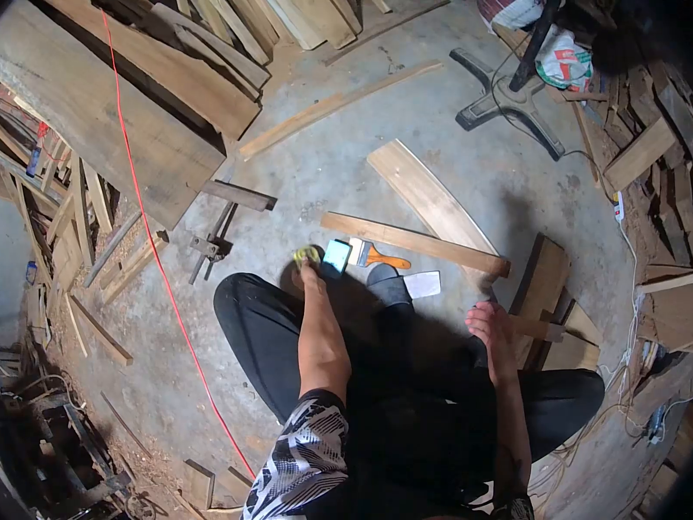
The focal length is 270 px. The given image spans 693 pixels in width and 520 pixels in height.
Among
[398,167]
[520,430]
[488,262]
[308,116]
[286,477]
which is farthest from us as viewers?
[308,116]

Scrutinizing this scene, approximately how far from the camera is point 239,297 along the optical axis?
46.5cm

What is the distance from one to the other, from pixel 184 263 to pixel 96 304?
666 mm

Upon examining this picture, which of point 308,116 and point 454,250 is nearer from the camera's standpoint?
point 454,250

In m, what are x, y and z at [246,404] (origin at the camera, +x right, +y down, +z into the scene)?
(-0.325, 0.481, 0.751)

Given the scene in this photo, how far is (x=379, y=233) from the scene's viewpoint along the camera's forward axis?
750 mm

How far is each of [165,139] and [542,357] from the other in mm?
1375

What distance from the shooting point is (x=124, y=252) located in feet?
2.797

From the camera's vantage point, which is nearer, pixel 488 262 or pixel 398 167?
pixel 488 262

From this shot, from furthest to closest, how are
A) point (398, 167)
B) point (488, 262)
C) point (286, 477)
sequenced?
point (398, 167) > point (488, 262) > point (286, 477)

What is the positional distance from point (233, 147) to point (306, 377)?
33.18 inches

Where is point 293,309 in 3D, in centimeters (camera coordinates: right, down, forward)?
(-10.3, 9.8, 51.2)

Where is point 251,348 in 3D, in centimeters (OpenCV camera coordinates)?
(-16.8, 15.9, 43.6)

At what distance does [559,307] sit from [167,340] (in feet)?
4.620

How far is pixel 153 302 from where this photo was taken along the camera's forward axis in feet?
2.683

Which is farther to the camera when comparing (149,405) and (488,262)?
(149,405)

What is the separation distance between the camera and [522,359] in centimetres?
65.7

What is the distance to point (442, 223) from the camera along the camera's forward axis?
0.736m

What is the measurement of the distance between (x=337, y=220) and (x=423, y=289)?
0.317m

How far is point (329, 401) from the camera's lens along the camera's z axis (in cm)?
29.3

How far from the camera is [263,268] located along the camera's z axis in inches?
31.06

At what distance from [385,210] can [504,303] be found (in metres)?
0.473

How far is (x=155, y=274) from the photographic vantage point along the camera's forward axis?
2.721ft
